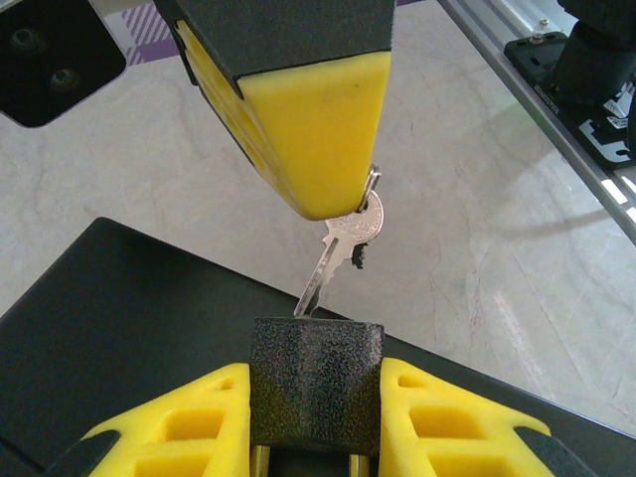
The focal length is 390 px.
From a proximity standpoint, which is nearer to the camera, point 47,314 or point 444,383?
point 444,383

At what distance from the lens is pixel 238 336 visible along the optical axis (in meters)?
0.115

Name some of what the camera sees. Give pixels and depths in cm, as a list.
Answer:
- padlock [316, 383]: 8.4 cm
- black box [119, 317]: 12.3 cm
- key [337, 253]: 10.1 cm

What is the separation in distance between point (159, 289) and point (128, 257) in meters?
0.020

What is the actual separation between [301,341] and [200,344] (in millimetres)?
41

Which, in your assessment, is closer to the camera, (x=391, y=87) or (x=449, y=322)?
(x=449, y=322)

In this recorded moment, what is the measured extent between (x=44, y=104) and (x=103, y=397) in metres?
0.095

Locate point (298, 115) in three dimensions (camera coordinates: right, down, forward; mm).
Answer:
(-3, -27, 85)

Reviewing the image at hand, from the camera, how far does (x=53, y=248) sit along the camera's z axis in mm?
366

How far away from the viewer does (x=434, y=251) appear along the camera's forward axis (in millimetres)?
320

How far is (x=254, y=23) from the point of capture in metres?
0.081

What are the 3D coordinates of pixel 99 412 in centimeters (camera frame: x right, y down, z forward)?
(-5.9, 4.8, 10.7)

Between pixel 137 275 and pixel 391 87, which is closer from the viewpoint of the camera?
pixel 137 275

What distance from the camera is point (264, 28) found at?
0.266 ft

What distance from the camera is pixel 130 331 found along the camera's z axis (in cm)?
11.9

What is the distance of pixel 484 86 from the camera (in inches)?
16.63

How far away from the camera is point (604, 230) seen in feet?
1.031

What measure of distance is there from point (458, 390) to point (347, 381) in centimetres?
2.3
